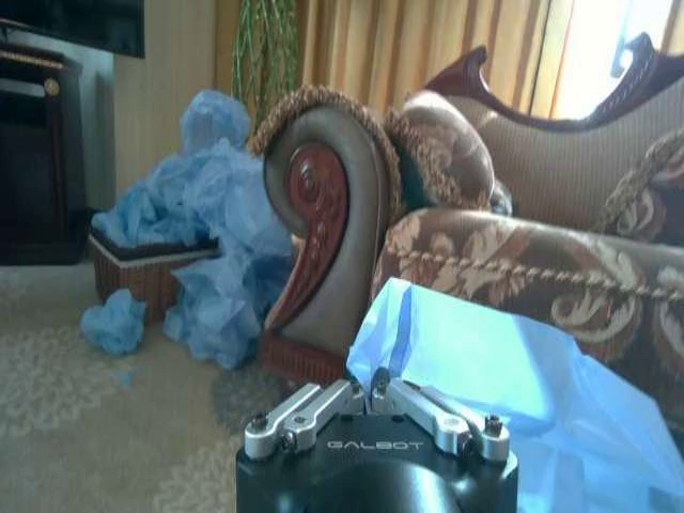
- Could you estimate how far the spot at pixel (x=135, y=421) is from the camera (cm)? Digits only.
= 81.7
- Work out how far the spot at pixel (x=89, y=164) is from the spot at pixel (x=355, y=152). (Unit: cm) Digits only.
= 176.0
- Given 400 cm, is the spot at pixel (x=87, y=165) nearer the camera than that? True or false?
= True.
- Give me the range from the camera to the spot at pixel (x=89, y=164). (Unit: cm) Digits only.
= 183.3
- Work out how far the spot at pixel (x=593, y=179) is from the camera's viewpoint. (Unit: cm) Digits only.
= 131.1
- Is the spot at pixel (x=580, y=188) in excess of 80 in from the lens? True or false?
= False.
